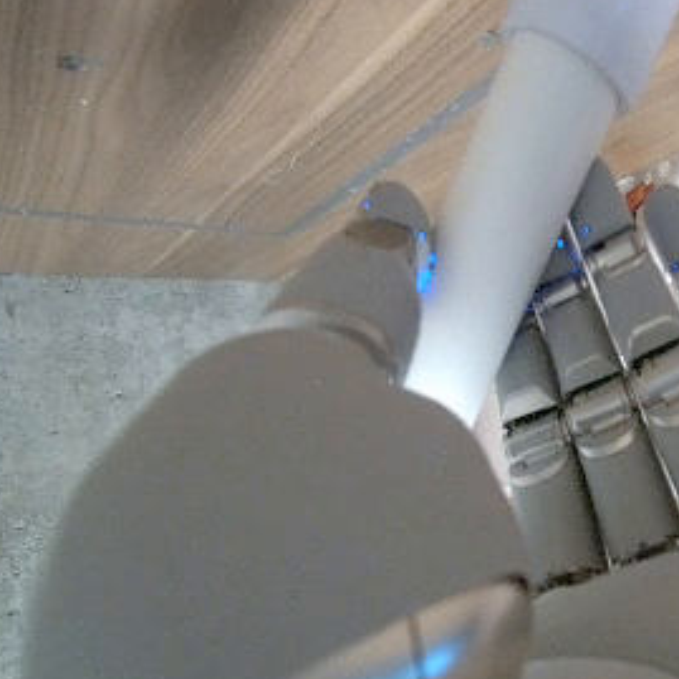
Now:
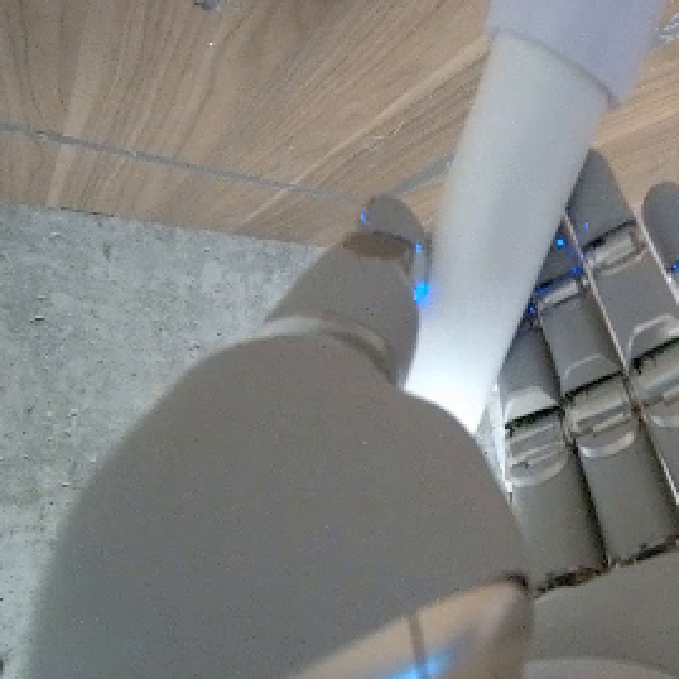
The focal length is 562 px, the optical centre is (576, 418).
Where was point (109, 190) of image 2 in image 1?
[4, 248]
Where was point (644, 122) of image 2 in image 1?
hidden
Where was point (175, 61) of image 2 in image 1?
[50, 121]
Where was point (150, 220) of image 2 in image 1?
[53, 273]
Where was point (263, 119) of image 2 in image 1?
[154, 166]
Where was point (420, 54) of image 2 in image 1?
[299, 92]
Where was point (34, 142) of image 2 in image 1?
out of view
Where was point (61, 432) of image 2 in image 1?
out of view
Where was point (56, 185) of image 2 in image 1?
out of view
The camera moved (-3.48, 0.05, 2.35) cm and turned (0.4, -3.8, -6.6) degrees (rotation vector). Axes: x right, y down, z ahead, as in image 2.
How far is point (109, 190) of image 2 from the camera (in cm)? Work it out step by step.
Match in image 1: (4, 248)
Lens distortion: small, but non-square pixels can throw off triangulation
Depth ≈ 57.6 cm
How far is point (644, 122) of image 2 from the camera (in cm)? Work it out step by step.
Match in image 1: hidden, so can't triangulate
Depth ≈ 46.8 cm
